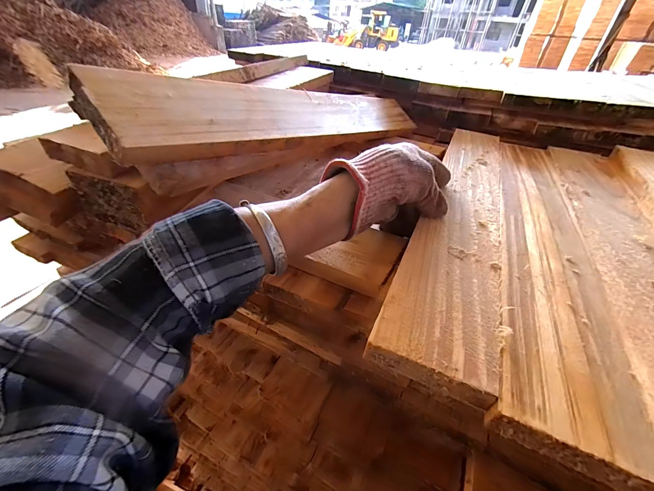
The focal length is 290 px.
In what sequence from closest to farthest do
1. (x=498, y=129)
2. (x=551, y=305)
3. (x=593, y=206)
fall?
1. (x=551, y=305)
2. (x=593, y=206)
3. (x=498, y=129)

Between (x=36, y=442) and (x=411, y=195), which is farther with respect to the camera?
(x=411, y=195)

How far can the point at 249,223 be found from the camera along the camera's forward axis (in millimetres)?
199

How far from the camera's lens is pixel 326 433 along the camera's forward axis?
0.37 meters

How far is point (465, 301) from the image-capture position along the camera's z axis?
0.21m

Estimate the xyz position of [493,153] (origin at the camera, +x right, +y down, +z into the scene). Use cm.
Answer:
(25.2, -13.9, 44.5)

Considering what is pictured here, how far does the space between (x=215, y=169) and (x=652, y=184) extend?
490mm

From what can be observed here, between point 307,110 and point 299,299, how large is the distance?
23.7 centimetres

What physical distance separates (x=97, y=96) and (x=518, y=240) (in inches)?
13.80

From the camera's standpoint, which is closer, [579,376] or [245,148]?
[579,376]

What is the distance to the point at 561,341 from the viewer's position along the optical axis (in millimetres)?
187

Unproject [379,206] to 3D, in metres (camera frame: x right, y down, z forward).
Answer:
(0.043, -0.032, 0.244)

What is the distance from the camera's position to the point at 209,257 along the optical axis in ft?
0.60

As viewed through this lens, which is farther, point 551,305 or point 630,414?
point 551,305

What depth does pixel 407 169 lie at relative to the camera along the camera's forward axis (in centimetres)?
24.2

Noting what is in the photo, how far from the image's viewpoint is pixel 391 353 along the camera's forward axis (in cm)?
17.5

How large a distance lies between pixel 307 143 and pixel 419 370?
10.40 inches

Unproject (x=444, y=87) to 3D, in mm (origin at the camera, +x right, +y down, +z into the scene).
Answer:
(220, -296, 551)

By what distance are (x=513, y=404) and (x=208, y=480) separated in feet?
4.48

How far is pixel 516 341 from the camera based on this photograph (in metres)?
0.18

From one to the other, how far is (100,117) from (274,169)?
10.05 inches

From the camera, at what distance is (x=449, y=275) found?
22.9 centimetres

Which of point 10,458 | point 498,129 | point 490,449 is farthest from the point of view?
point 498,129
